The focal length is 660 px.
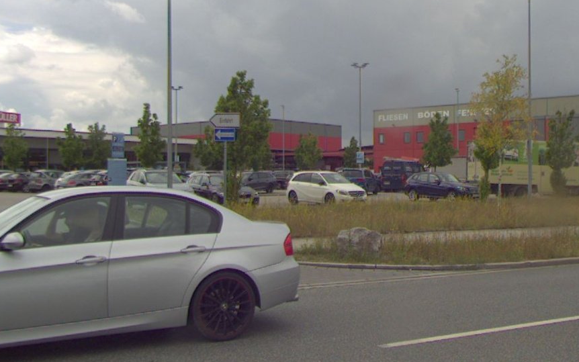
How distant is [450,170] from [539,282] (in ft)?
199

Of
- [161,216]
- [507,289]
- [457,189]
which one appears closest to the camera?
[161,216]

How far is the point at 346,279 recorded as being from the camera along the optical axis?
271 inches

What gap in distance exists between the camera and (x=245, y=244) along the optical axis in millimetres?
6381

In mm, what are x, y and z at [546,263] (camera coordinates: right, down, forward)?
(4535, 1400, 11466)

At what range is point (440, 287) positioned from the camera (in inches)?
348

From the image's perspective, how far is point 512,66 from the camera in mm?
22068

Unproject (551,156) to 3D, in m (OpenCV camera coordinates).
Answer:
(13.76, -1.26, 34.01)

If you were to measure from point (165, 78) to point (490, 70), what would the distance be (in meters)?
11.3

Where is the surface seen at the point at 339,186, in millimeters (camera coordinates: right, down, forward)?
(2215, 216, 28861)

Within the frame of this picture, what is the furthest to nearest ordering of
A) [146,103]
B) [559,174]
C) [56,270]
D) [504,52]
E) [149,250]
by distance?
[146,103]
[559,174]
[504,52]
[149,250]
[56,270]

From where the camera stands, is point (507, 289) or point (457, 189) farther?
point (457, 189)

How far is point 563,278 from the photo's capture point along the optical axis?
9.57 metres

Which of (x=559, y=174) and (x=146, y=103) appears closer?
(x=559, y=174)

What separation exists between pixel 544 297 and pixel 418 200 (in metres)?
15.6

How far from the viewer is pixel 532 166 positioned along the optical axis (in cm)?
3868

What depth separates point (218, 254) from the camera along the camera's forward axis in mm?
6251

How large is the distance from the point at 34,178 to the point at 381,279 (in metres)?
41.7

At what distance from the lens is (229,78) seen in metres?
23.5

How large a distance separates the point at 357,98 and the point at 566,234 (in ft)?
140

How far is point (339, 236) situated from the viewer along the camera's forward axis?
691 centimetres

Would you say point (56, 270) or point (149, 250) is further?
point (149, 250)

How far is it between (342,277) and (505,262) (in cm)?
579
